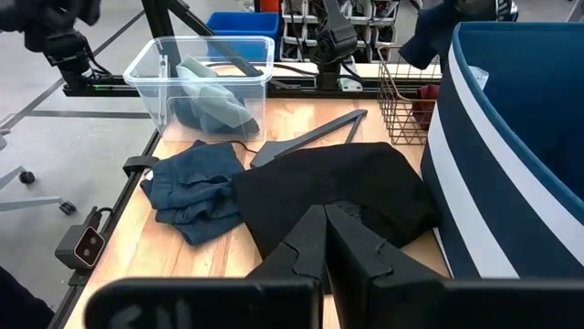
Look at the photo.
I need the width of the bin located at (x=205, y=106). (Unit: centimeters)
22.2 centimeters.
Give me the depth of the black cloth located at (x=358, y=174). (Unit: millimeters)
467 millimeters.
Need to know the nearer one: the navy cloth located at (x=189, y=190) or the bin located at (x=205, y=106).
The navy cloth.
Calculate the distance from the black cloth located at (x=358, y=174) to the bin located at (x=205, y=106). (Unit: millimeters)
302 millimeters.
